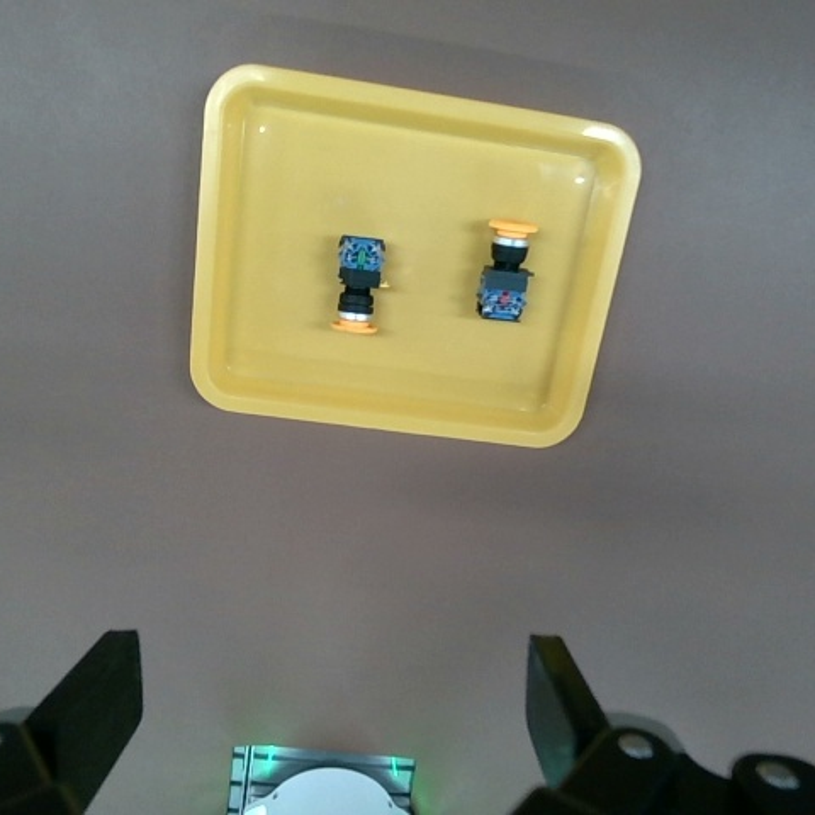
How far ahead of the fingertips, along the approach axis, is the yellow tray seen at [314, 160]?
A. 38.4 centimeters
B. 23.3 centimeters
A

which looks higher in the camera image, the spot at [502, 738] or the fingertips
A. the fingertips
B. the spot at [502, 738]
A

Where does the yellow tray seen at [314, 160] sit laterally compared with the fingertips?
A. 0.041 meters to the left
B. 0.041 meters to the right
A

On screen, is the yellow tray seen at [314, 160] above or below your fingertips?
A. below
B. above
B

